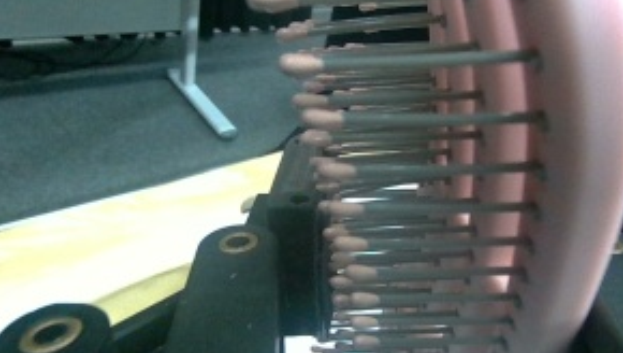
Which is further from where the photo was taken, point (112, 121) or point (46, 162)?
point (112, 121)

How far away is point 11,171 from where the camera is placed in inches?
53.28

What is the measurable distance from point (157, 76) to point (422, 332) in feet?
6.525

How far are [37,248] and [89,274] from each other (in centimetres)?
6.7

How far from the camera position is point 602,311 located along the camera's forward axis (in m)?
0.060

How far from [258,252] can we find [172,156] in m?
1.520

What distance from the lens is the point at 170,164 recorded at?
1497 mm

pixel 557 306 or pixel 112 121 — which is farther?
pixel 112 121

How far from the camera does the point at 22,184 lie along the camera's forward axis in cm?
132.2

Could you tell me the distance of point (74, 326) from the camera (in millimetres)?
64

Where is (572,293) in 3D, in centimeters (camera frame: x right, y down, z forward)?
(3.5, 1.6, 6.0)

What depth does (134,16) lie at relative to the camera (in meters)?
1.629

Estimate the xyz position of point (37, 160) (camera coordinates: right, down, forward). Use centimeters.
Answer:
(-78.2, -4.8, 140.2)

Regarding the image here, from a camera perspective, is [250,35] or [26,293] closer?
[26,293]

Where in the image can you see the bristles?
(400, 175)

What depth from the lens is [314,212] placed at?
8.0 cm

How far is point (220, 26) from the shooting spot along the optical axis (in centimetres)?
230.1

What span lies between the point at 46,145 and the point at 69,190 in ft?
0.746
